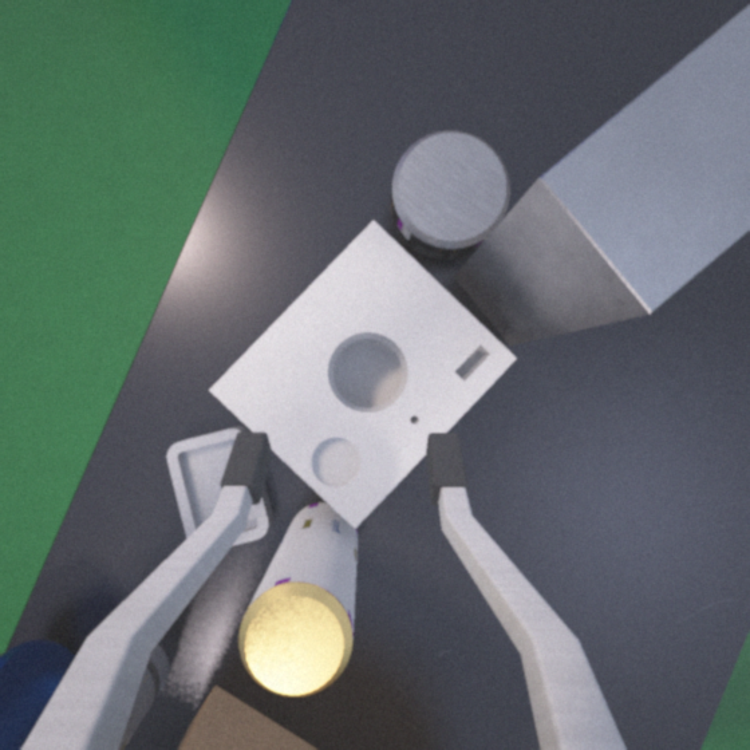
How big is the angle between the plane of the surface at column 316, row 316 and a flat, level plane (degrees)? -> 0 degrees
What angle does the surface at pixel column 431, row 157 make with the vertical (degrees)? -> 90 degrees
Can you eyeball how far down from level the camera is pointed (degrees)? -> 89 degrees
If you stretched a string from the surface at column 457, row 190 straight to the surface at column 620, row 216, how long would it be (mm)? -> 149 mm
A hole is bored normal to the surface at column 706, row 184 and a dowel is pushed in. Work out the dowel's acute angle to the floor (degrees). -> 90 degrees
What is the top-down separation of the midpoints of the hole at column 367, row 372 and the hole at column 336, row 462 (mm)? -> 62 mm
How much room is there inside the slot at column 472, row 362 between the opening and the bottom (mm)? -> 17 mm
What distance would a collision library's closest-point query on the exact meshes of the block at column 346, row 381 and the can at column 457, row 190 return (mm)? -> 20 mm
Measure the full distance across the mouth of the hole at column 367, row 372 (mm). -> 52 mm
